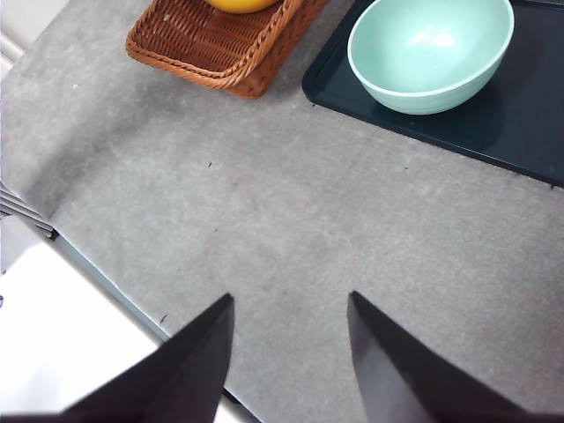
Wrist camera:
(1) how far from the smooth teal bowl at (424, 55) are the gripper tips right now
In cm, please. Round it.
Solution: Close to 32 cm.
